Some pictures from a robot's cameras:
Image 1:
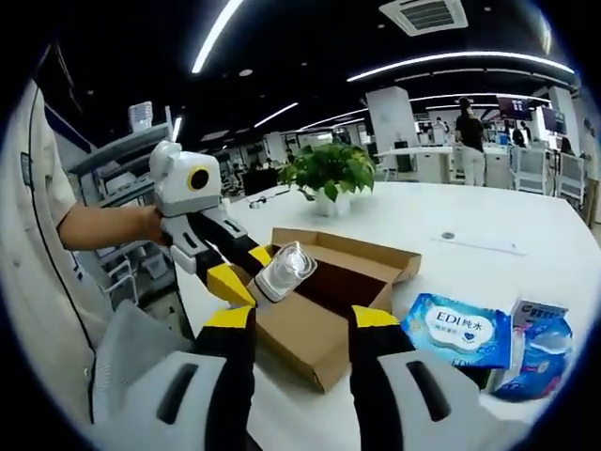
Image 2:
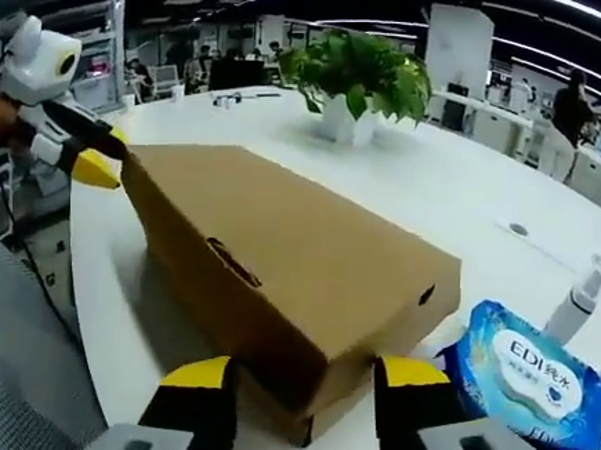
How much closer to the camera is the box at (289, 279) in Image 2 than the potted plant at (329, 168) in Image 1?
56.1 centimeters.
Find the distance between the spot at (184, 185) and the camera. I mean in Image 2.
18.7 centimeters.
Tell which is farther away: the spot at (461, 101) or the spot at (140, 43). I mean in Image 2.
The spot at (140, 43).
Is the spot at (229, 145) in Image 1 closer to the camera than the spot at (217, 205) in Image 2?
No.
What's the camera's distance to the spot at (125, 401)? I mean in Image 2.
16.6 centimeters.
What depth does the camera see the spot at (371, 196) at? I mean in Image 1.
92.4 centimeters.
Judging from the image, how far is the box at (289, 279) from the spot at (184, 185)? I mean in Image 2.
11.7 centimeters.
